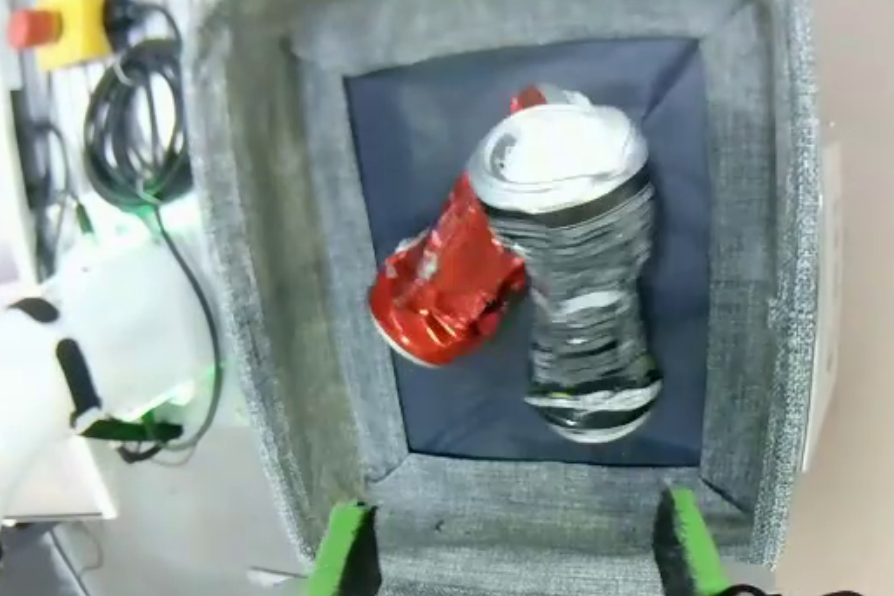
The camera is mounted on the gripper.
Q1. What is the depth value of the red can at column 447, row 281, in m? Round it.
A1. It's about 0.25 m away.

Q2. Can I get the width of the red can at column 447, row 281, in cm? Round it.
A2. I'd say 6 cm.

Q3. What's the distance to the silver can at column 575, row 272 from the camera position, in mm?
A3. The depth is 241 mm.

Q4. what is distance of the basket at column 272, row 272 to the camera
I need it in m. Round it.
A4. The depth is 0.27 m.

